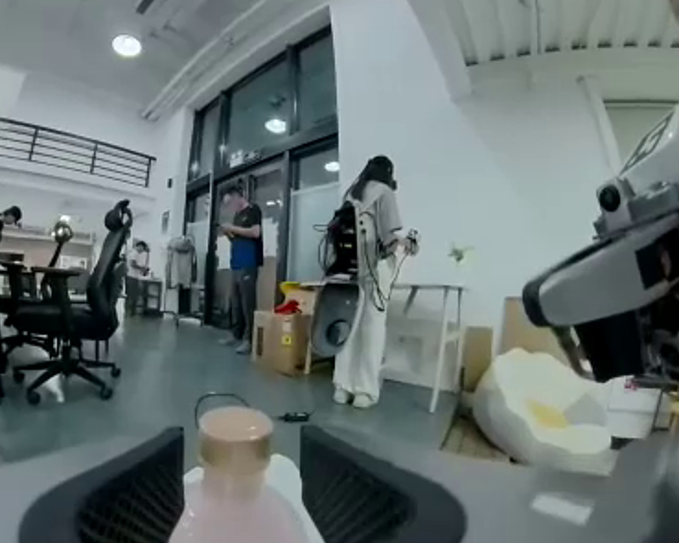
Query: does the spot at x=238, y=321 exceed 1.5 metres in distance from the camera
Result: Yes.
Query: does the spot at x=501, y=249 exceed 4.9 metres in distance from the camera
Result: No.
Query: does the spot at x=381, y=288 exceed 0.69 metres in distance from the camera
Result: Yes.
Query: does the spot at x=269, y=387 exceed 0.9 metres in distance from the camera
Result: Yes.
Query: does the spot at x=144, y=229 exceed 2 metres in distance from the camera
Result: Yes.
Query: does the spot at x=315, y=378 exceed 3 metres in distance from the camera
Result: No.
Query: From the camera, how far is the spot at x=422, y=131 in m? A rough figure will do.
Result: 2.5 metres.
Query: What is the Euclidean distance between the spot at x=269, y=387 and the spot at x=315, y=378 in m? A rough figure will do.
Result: 0.4 metres.
